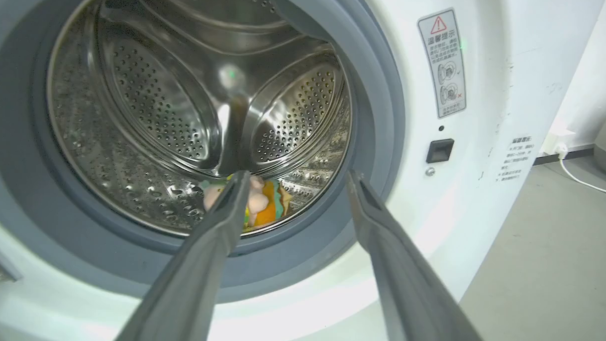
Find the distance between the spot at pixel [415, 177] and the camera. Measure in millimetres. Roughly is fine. 233 millimeters
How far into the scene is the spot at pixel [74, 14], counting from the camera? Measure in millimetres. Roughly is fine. 186 millimeters
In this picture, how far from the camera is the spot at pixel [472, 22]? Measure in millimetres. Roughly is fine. 158 millimeters
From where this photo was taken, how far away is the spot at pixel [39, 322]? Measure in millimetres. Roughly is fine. 236 millimeters
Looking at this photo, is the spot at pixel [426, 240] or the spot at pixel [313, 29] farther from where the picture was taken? the spot at pixel [426, 240]
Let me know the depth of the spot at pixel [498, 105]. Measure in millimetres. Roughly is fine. 185 millimeters
